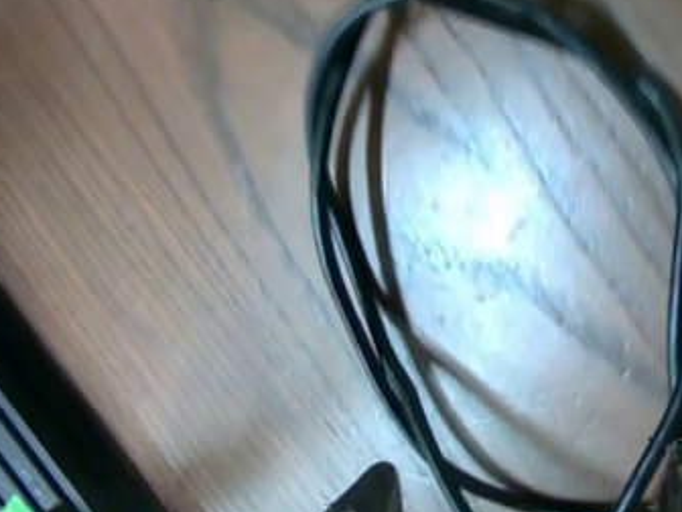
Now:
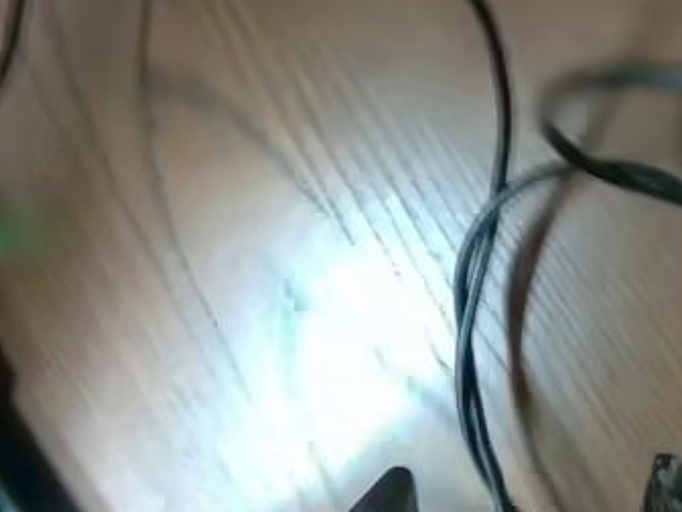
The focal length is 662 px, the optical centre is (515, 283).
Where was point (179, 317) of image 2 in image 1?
[85, 54]
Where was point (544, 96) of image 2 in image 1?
out of view
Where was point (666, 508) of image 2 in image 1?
on the gripper
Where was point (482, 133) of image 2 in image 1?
out of view
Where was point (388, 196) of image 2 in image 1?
out of view
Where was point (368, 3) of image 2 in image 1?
out of view
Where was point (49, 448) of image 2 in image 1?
out of view
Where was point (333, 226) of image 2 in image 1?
out of view
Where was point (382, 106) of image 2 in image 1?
out of view
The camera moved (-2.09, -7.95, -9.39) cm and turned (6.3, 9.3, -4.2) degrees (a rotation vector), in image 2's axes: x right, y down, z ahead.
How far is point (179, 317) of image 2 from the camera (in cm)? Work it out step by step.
In image 1: (85, 54)
Lens distortion: small
Without the rotation = (85, 54) rotated by (-6.3, -9.3, 4.2) degrees = (-49, 72)
Disparity in y = 72 - 317 = -245 px
Pixels from centre = 72 - 283 = -211 px
Depth = (focal length * move down - pixels from centre * move ahead) / disparity = (662 * (-7.95) - (-211) * (-9.39)) / (-245) = (-5262.9 - 1981.29) / (-245) = -7244.19 / (-245) = 29.6 cm
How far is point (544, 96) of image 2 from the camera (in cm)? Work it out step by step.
In image 1: out of view, so can't triangulate
Depth ≈ 24.0 cm
